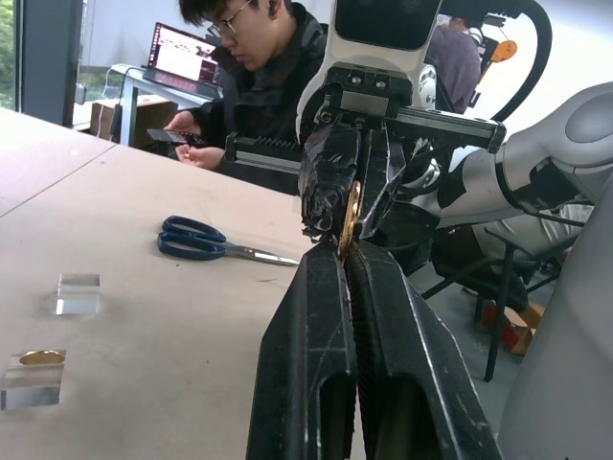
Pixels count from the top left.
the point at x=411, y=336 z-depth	6 centimetres
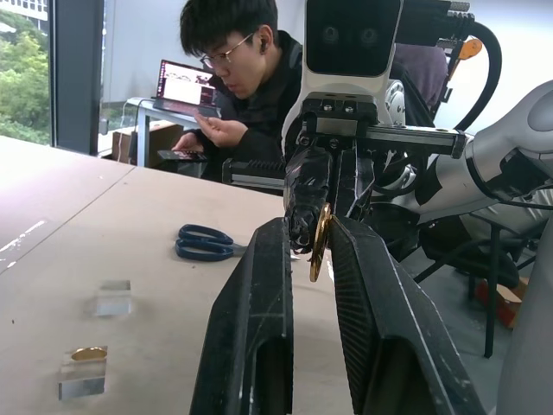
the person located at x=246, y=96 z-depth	87 centimetres
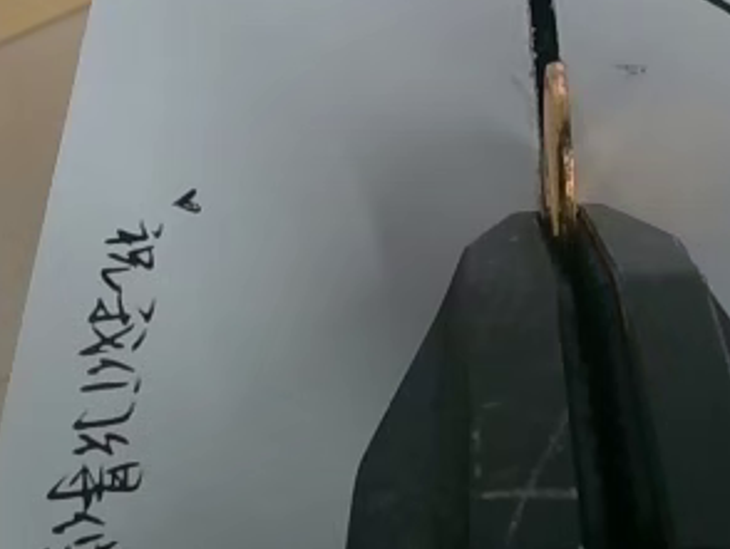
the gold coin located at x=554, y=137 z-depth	10 centimetres
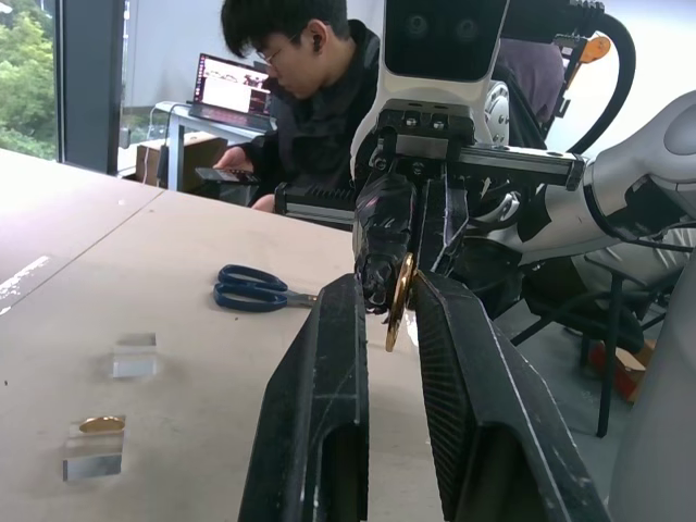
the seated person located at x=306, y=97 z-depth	89 centimetres
